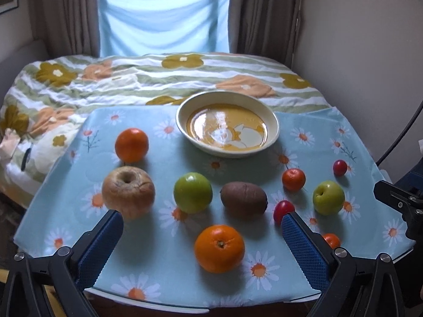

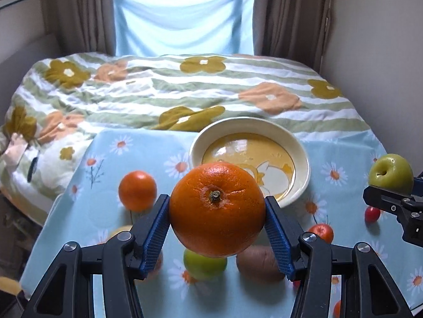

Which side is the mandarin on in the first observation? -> right
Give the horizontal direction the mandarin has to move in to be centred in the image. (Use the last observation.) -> right
